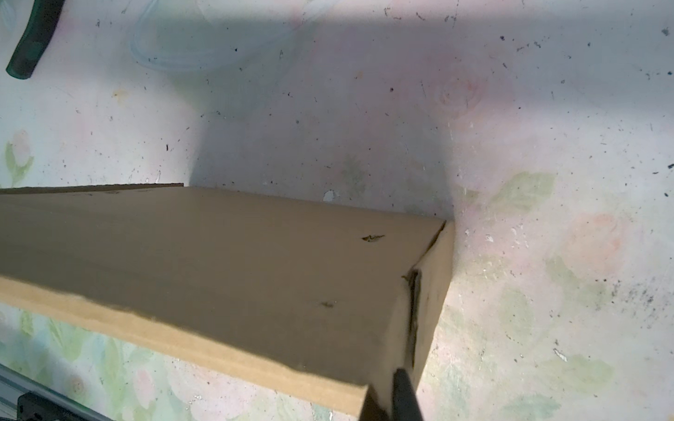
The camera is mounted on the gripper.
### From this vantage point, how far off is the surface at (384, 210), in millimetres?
Approx. 280 mm

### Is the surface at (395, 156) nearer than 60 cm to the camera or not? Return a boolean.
True

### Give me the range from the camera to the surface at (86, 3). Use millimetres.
Approx. 426 mm

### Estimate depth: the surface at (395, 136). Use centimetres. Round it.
Approx. 27 cm

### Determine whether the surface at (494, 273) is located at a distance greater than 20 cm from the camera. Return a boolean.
True

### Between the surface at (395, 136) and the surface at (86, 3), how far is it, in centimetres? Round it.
Approx. 42 cm

